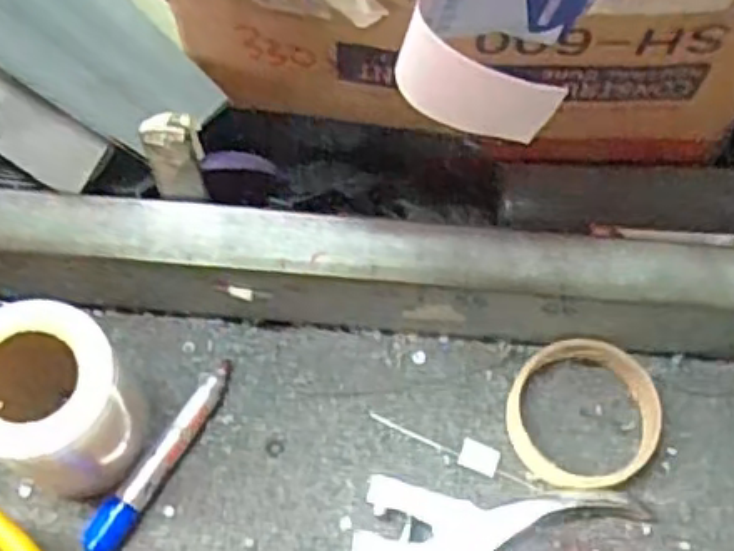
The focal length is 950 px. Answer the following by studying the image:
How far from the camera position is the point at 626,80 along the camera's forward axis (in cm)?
48.7

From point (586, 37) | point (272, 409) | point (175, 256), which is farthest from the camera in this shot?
point (272, 409)

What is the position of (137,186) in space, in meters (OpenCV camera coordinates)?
(-0.129, -0.050, 0.539)

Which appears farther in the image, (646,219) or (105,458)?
(646,219)

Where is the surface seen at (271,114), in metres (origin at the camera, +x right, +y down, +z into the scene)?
(-0.054, -0.091, 0.539)

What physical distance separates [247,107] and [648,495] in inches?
12.42

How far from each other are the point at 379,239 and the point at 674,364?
20.3 cm

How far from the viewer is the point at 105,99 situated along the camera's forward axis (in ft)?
1.690

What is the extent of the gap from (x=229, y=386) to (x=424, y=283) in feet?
0.446

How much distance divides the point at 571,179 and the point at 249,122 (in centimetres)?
19.1

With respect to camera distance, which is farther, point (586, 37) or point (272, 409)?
point (272, 409)

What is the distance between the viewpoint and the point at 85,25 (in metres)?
0.505

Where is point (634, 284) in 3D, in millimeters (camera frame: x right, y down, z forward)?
(143, 5, 504)

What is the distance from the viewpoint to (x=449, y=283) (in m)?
0.513

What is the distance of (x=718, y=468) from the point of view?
1.793 ft

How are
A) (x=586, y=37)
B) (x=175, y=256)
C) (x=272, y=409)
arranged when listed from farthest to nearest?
1. (x=272, y=409)
2. (x=175, y=256)
3. (x=586, y=37)

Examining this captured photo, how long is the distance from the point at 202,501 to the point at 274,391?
0.074 metres

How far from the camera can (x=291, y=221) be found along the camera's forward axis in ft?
1.689

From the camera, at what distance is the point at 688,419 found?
0.558 metres

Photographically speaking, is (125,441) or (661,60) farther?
(125,441)

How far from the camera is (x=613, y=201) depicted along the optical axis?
57.0 cm

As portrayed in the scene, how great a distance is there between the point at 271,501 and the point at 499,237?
19.7 centimetres

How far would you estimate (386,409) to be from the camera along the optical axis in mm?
562
